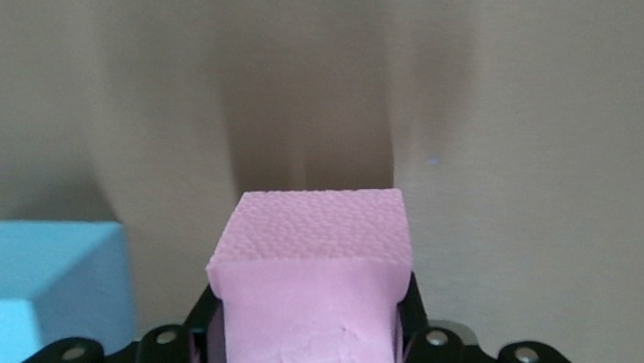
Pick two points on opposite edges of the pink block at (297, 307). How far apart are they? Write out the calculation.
Actual size ~ 4.8 cm
Opposite edges: (224, 307), (395, 307)
Apparent size = 395 - 224 = 171 px
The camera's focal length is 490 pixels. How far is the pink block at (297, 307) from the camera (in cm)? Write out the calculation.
Distance from the camera = focal length * actual size / apparent size = 490 * 4.8 / 171 = 13.8 cm
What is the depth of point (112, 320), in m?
0.204
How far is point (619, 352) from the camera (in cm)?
21.4
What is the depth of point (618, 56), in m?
0.186
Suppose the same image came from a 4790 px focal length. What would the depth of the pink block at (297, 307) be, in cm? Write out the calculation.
Distance from the camera = focal length * actual size / apparent size = 4790 * 4.8 / 171 = 134.5 cm
